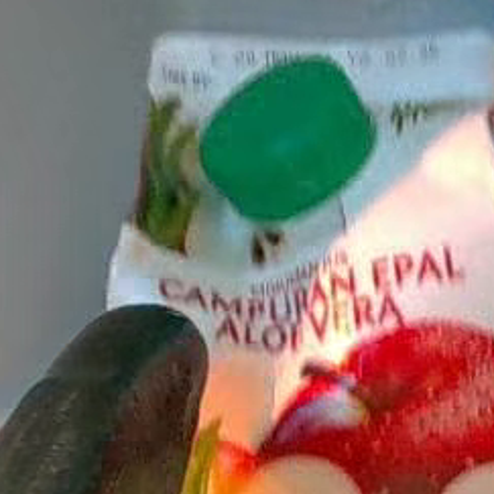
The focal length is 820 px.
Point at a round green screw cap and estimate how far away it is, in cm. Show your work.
Position in the image: (291, 135)
Endpoints: (214, 184), (357, 98)
Size in the image = sqrt((357 - 214)^2 + (184 - 98)^2) = 167 px
Real size ≈ 2.9 cm
Depth = focal length * real size / size in the image = 820 * 2.9 / 167 = 14.2 cm
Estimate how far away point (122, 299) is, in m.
0.140
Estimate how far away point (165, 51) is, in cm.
16.8
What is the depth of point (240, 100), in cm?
15.0
